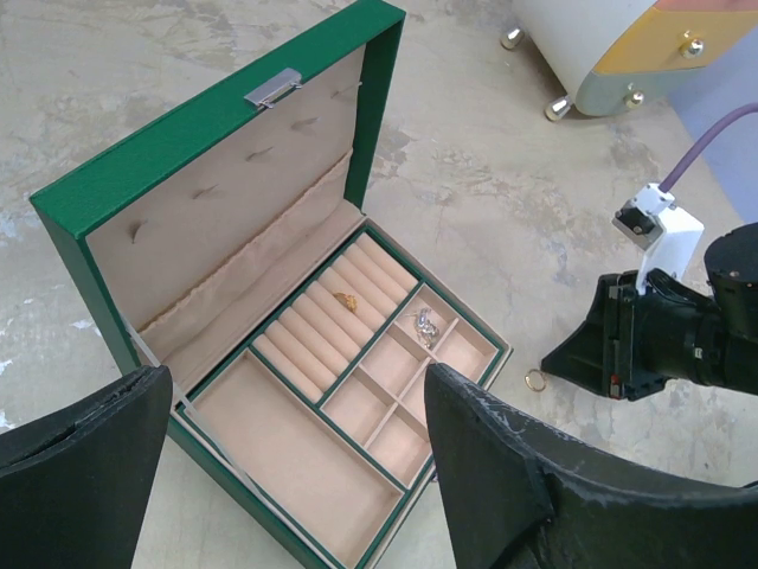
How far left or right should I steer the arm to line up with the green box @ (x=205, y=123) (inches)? left by 1.7 in
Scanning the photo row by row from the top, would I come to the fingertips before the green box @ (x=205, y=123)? no
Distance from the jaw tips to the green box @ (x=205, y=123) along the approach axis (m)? 0.118 m
